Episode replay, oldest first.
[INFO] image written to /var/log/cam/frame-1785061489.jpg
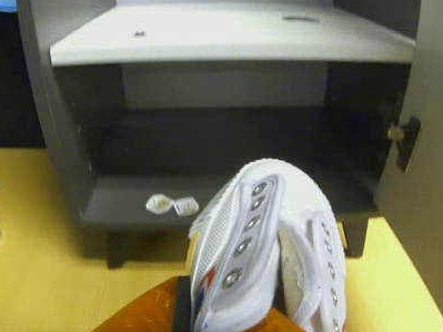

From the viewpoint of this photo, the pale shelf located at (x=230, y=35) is 295mm away.
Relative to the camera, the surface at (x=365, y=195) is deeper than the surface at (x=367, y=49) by 125mm.
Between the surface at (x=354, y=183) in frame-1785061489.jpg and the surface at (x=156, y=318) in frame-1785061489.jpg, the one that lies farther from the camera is the surface at (x=354, y=183) in frame-1785061489.jpg.
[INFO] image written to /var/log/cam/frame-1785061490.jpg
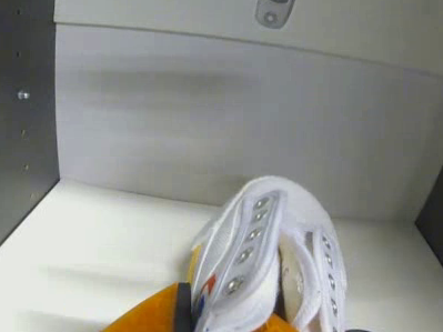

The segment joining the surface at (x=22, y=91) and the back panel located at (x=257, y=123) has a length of 173mm.
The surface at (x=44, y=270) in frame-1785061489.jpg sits 447mm from the camera.
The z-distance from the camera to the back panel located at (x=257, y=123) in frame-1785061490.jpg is 269mm.
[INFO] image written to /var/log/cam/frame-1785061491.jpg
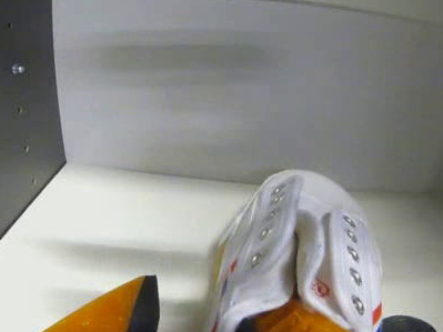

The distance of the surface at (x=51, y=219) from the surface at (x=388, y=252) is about 222mm.
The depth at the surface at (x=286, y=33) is 215mm.
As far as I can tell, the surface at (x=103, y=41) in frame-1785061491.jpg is 227mm from the camera.
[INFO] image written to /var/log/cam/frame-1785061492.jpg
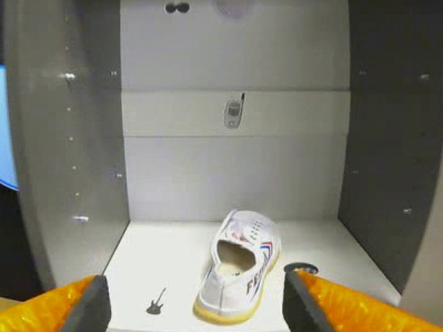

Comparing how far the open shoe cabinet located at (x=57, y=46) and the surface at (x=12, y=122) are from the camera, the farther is the open shoe cabinet located at (x=57, y=46).
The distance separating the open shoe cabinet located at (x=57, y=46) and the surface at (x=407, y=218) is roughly 396mm.
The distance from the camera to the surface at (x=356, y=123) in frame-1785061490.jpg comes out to 264mm.
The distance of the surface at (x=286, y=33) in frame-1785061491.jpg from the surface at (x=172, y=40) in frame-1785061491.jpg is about 75mm.
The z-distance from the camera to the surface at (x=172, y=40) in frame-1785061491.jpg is 224mm.
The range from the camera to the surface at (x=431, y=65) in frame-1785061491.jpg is 217mm.
